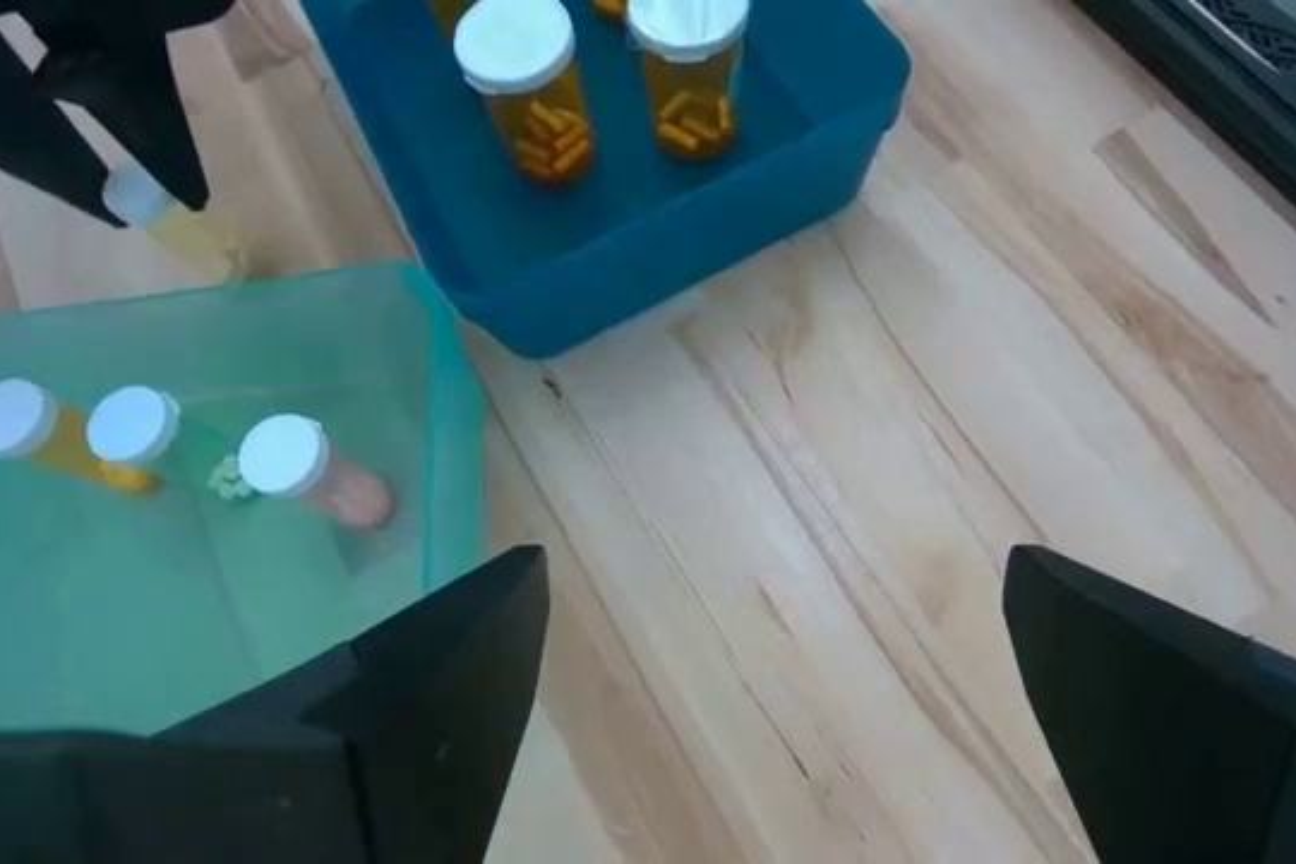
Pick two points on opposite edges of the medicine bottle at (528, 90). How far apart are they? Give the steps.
Physical span ≈ 3.7 cm
Opposite edges: (485, 99), (580, 81)
Apparent span = sqrt((580 - 485)^2 + (99 - 81)^2) = 97 px
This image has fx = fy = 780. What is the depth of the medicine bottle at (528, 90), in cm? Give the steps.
Depth = focal length * physical span / apparent span = 780 * 3.7 / 97 = 29.8 cm
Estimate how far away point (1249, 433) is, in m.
0.289
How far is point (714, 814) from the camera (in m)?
0.254
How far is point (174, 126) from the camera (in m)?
0.271
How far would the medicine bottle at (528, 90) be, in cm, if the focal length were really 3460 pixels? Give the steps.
Depth = focal length * physical span / apparent span = 3460 * 3.7 / 97 = 132.0 cm
